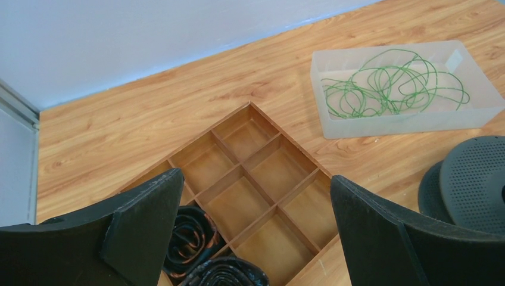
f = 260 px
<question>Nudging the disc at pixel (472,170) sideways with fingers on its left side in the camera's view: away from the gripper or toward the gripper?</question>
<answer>Away from the gripper.</answer>
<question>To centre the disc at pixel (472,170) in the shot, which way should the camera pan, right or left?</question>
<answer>Right.</answer>
